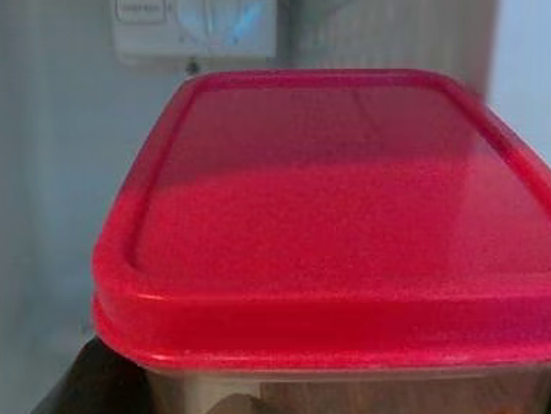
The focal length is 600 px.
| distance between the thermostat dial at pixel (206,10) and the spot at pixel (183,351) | 307 mm. |
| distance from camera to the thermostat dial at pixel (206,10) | 340 mm. |
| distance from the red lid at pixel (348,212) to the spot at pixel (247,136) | 29 mm. |
